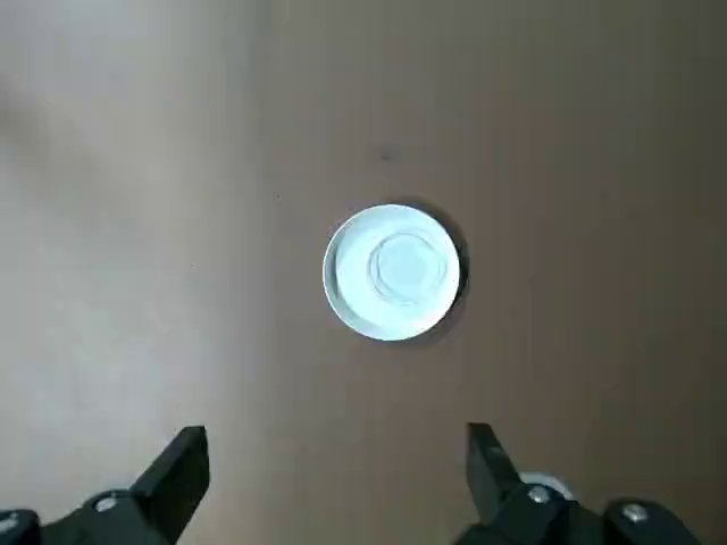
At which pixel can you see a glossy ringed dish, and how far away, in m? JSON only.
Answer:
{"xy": [392, 273], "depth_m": 0.609}

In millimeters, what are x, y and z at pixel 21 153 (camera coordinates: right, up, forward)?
(-472, 166, 599)

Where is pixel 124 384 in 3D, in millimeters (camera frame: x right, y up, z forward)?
(-350, -160, 635)

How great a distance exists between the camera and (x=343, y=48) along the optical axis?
57.7 cm

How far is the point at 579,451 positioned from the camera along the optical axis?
636mm

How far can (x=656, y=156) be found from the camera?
586 millimetres

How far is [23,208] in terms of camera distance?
0.61 meters

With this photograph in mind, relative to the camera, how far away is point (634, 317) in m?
0.61

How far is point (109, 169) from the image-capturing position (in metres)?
0.60

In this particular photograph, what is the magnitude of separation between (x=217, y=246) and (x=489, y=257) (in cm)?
37.6

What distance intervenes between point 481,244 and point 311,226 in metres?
0.23

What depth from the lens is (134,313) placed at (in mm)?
623

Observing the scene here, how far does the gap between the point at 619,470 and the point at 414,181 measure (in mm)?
516

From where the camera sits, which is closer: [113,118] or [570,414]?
[113,118]

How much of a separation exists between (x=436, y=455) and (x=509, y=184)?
1.317 ft

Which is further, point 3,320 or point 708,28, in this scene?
point 3,320

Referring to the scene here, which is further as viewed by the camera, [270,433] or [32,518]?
[270,433]

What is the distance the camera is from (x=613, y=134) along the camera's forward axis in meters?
0.58
